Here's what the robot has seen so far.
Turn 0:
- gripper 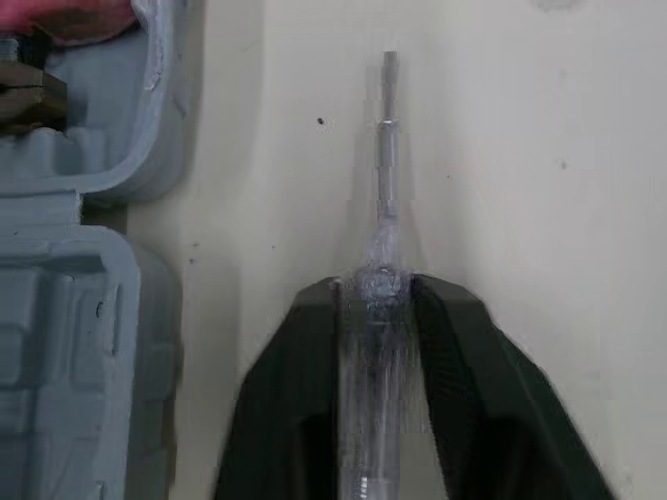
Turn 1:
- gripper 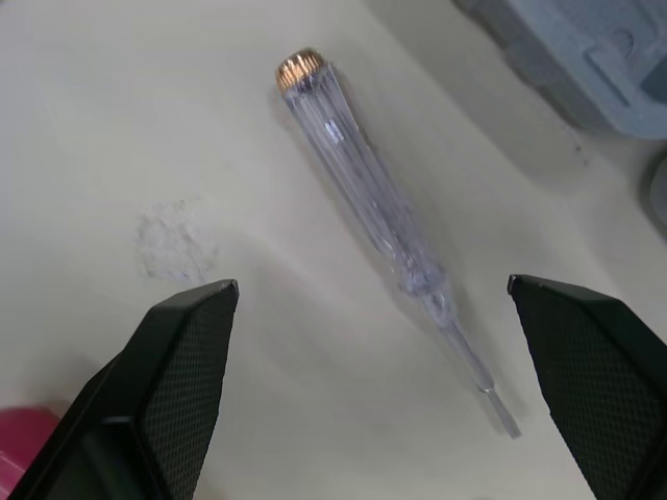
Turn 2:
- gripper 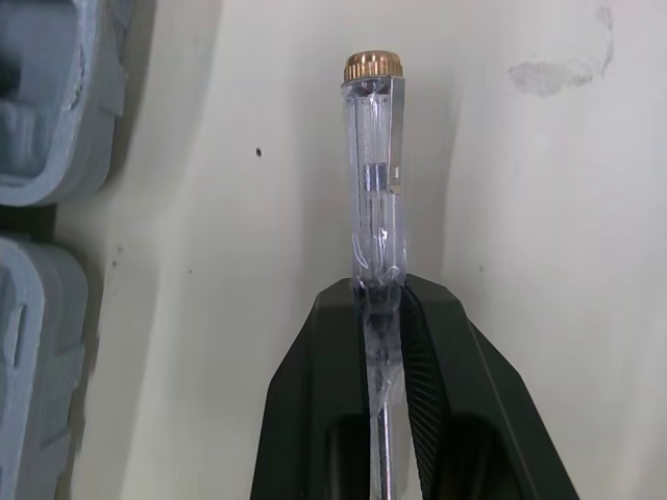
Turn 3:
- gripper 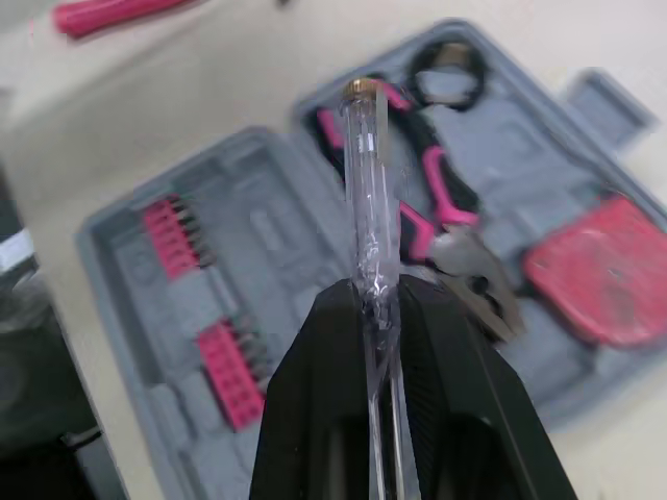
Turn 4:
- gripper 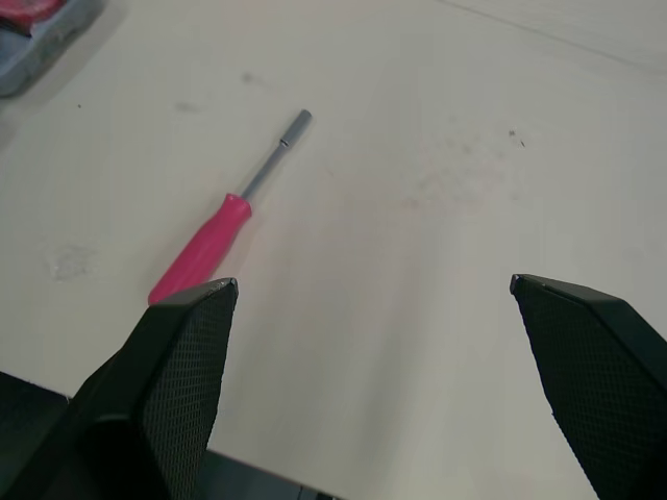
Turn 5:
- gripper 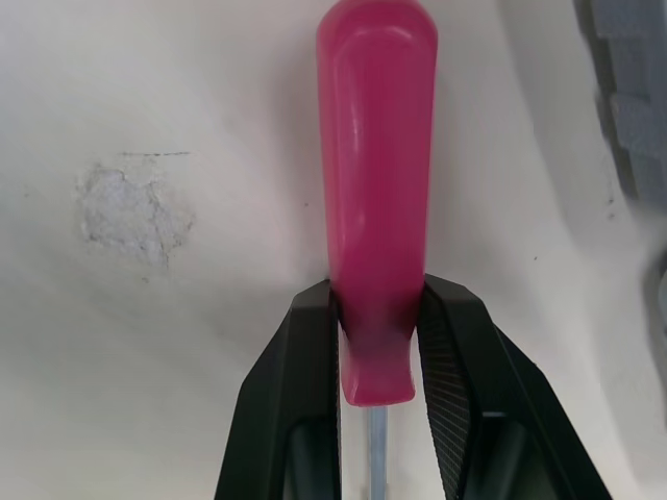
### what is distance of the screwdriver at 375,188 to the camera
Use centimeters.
7.5 centimeters

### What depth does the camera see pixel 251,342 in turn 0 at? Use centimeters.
10.7 centimeters

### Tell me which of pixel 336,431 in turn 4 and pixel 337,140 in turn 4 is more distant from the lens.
pixel 337,140 in turn 4

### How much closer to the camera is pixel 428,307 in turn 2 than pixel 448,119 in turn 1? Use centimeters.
2.7 centimeters

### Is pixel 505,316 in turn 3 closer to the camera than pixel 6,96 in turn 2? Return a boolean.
false

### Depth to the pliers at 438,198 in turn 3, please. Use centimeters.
19.4 centimeters

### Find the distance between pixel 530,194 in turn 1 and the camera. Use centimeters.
10.9 centimeters

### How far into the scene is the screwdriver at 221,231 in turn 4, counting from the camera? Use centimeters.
25.1 centimeters

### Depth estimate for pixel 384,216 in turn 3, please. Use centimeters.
9.7 centimeters

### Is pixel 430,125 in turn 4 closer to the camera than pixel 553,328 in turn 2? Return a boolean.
false

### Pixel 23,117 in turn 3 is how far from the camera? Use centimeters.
28.0 centimeters

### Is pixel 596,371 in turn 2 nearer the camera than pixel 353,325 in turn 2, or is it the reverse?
pixel 353,325 in turn 2

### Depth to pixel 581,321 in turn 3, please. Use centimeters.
16.9 centimeters

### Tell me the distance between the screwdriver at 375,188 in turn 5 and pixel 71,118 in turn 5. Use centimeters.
5.9 centimeters

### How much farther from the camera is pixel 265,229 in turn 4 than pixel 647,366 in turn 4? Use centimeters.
21.3 centimeters

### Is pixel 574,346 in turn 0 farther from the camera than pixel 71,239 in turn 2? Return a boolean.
false

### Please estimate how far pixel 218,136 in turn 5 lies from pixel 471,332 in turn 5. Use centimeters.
6.0 centimeters

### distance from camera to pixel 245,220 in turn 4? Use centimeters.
26.5 centimeters

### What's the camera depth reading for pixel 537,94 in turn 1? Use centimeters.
10.2 centimeters

